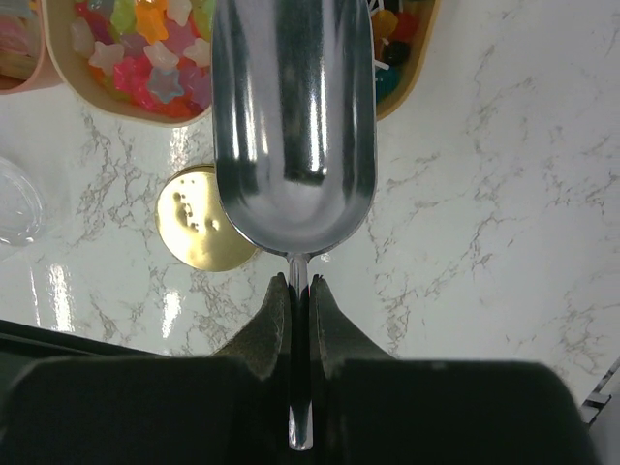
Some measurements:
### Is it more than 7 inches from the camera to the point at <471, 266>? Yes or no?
yes

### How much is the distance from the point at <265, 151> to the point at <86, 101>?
6 inches

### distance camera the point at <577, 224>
11 inches

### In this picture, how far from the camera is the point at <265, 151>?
5 inches

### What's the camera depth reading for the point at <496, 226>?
11 inches

